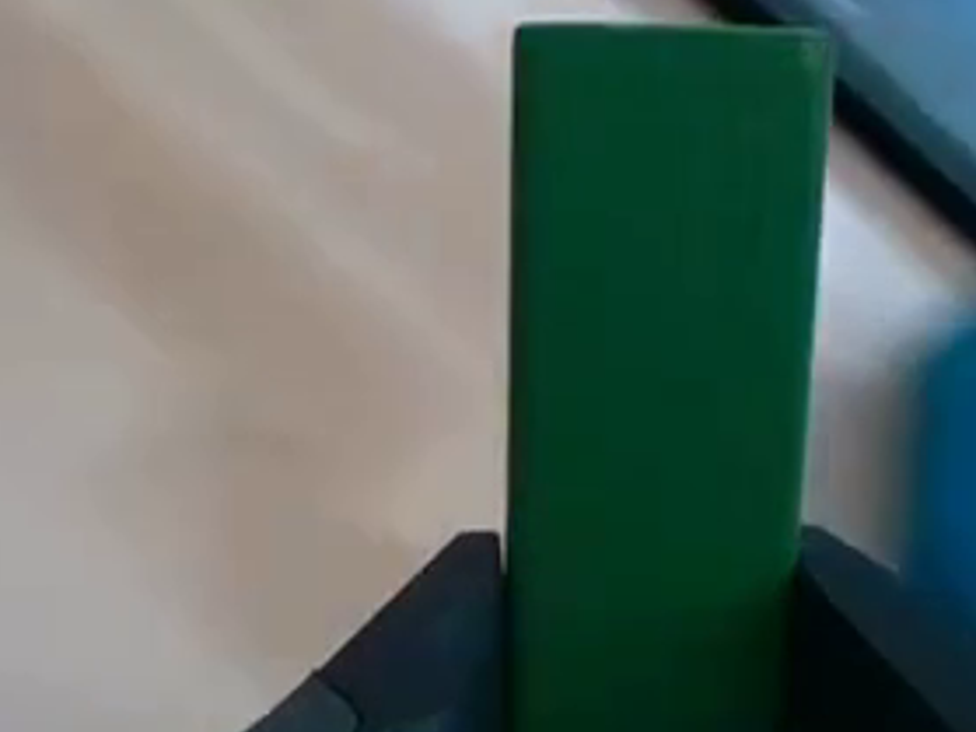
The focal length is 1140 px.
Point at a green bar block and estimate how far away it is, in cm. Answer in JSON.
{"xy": [652, 394], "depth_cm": 9.3}
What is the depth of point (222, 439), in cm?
26.4
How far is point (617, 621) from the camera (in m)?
0.096
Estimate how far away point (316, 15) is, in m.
0.331
